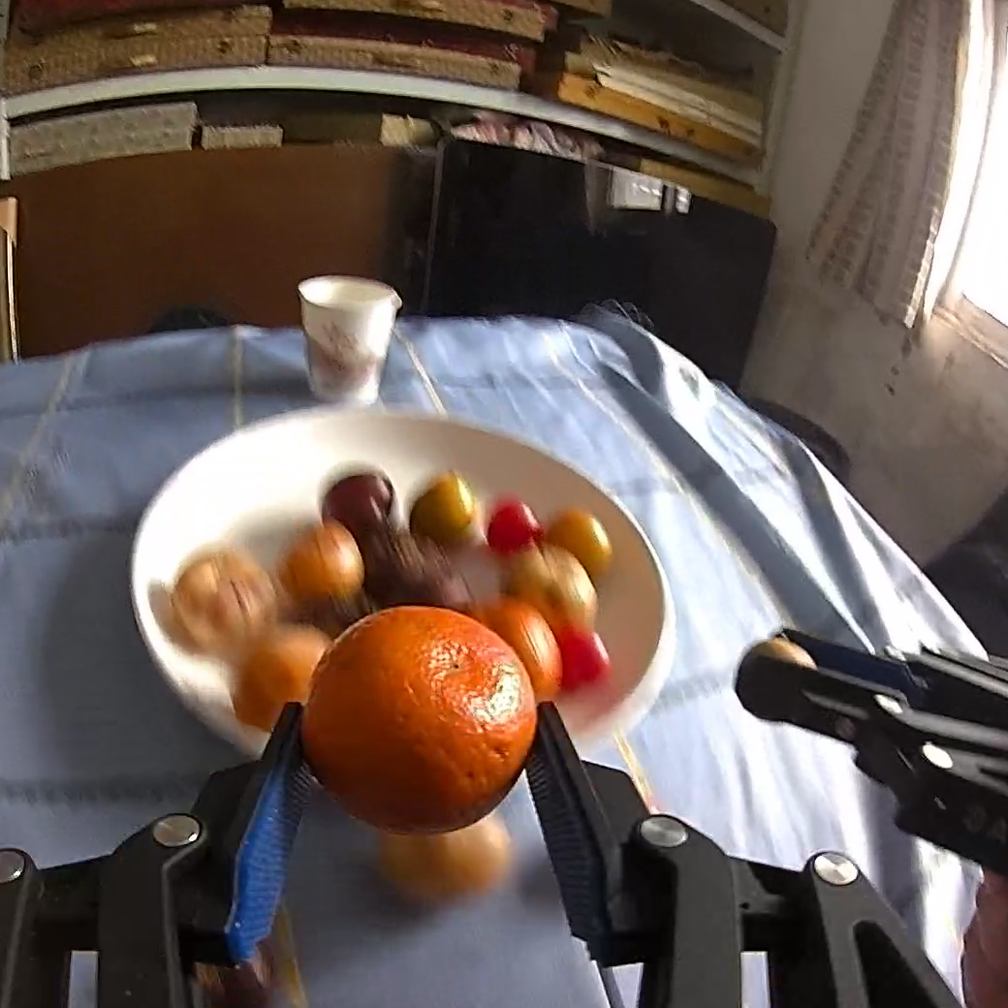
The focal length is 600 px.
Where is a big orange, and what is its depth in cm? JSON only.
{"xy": [423, 716], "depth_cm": 9.3}
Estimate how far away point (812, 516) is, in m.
0.413
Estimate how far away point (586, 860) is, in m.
0.071
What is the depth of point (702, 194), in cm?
117.6
